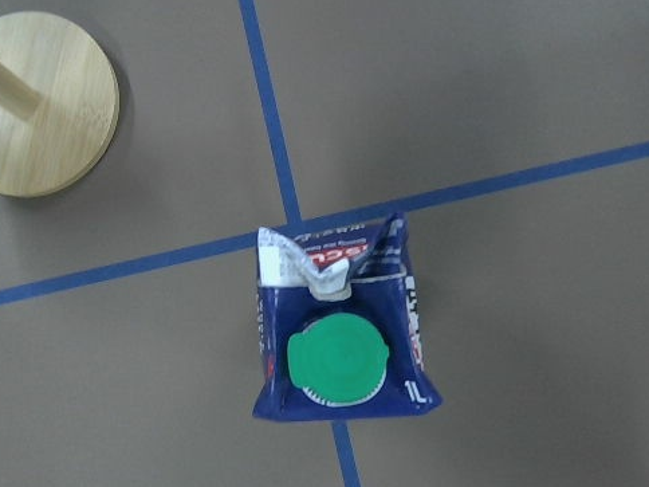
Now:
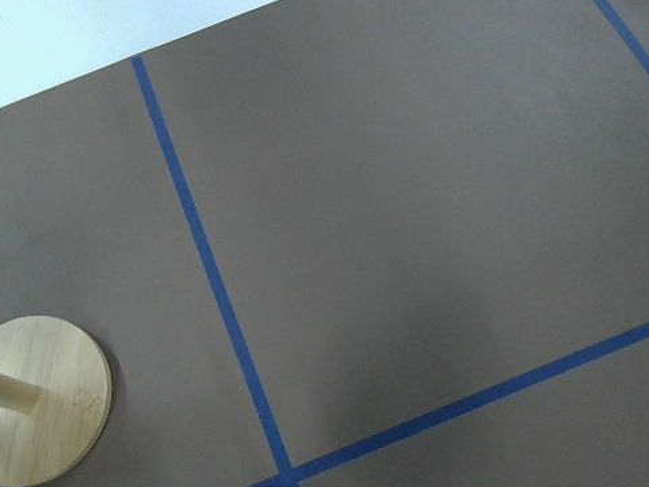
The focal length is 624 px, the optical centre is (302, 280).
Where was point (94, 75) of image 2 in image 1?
out of view
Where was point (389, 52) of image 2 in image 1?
out of view
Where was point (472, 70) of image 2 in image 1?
out of view
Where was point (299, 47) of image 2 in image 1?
out of view
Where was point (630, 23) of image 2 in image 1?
out of view
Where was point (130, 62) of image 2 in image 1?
out of view
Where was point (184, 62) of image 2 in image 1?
out of view
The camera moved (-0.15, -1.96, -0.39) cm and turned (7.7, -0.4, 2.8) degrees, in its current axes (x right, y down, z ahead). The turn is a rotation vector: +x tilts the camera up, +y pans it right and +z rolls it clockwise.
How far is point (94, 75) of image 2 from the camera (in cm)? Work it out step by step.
Match in image 1: out of view, so can't triangulate
Estimated depth ≈ 55.9 cm
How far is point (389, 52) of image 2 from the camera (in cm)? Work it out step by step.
Match in image 1: out of view, so can't triangulate
Estimated depth ≈ 53.5 cm
